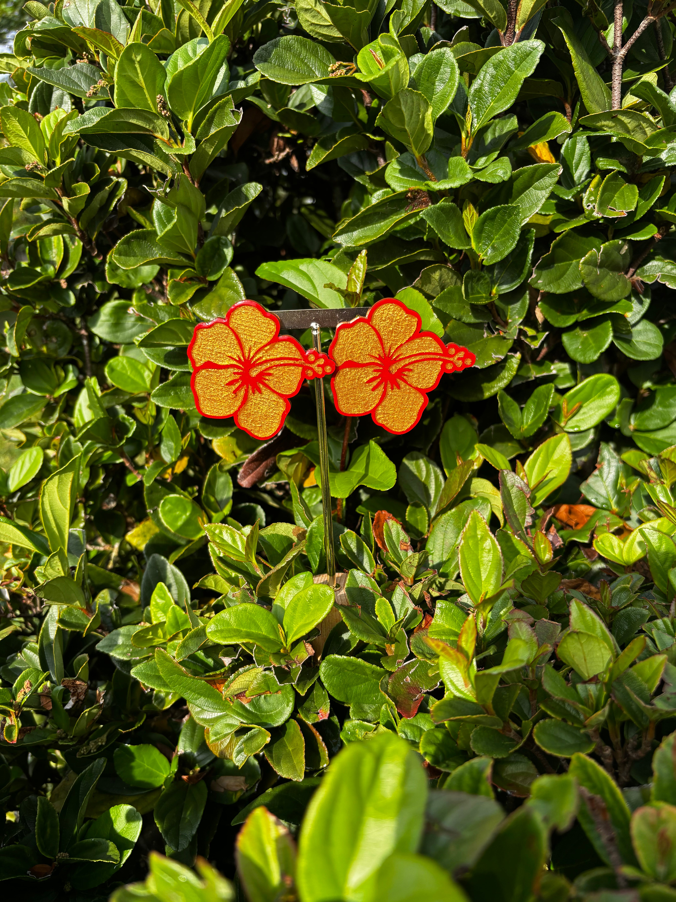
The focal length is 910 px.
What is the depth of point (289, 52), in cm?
52.1
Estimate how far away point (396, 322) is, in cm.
46.0
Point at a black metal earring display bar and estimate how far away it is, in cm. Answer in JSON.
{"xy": [318, 317], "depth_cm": 45.1}
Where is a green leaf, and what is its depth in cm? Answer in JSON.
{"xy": [611, 803], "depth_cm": 30.4}
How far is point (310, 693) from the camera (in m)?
0.438
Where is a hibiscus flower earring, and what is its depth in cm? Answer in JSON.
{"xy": [249, 369], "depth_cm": 45.8}
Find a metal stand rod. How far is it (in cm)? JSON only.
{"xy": [324, 462], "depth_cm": 46.5}
